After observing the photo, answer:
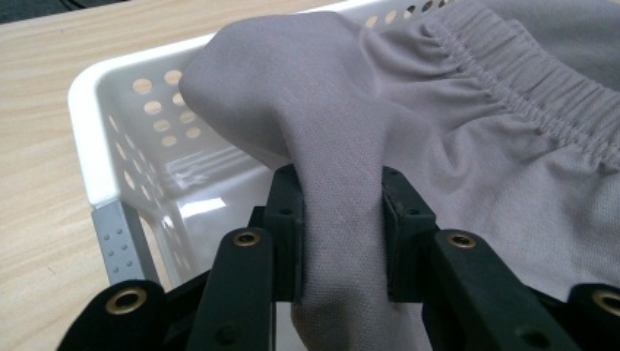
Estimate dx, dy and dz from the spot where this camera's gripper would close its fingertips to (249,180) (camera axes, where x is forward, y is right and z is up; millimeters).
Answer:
(97, -50, 4)

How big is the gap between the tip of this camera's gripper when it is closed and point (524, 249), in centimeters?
8.8

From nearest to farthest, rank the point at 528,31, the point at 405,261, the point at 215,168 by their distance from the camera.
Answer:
the point at 405,261 < the point at 528,31 < the point at 215,168

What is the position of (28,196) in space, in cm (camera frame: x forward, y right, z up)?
(19.0, -17.0, -1.3)

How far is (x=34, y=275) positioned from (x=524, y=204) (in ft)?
0.826

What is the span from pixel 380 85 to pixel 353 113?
78mm

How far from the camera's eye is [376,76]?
0.545 ft

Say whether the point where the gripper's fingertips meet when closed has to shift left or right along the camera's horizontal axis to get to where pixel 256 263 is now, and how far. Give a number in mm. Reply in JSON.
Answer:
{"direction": "left", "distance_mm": 20}

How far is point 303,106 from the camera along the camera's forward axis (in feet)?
0.307

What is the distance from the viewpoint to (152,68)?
0.147 meters

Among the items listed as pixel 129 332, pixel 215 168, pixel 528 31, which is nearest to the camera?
pixel 129 332

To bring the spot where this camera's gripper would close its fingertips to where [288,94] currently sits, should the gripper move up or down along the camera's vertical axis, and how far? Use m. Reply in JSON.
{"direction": "up", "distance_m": 0.032}

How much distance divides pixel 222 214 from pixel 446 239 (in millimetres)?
154

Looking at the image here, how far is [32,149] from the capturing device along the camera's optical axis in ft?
0.666

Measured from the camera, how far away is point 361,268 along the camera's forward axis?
0.259ft

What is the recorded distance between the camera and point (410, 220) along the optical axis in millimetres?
74

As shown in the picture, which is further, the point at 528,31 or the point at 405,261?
the point at 528,31

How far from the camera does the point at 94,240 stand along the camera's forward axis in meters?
0.184

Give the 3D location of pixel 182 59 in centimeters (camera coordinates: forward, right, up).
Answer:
(15.1, -6.1, 5.6)

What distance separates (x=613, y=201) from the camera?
0.123 m

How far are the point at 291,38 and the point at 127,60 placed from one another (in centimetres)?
8.1

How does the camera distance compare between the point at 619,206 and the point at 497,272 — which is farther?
the point at 619,206

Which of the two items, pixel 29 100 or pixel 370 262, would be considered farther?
pixel 29 100

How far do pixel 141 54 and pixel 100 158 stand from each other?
0.054 meters

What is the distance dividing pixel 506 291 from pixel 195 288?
0.199ft

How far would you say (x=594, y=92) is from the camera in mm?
136

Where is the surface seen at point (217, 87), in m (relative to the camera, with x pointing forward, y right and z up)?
(0.106, -0.031, 0.030)
